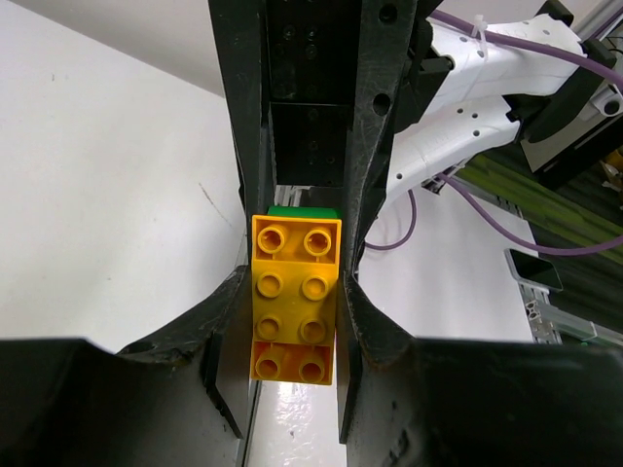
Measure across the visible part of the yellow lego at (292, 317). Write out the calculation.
Physical size: about 6.0 cm
Endpoints: (289, 380), (297, 218)
Size in pixels = sqrt((297 - 289)^2 + (380 - 218)^2) = 162 px
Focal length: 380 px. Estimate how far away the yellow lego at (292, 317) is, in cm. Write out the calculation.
Depth = focal length * physical size / size in pixels = 380 * 6.0 / 162 = 14.1 cm
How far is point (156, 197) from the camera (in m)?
0.520
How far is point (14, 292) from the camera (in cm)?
38.8
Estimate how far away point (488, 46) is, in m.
0.324
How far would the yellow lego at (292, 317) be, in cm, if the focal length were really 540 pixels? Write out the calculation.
Depth = focal length * physical size / size in pixels = 540 * 6.0 / 162 = 20.0 cm
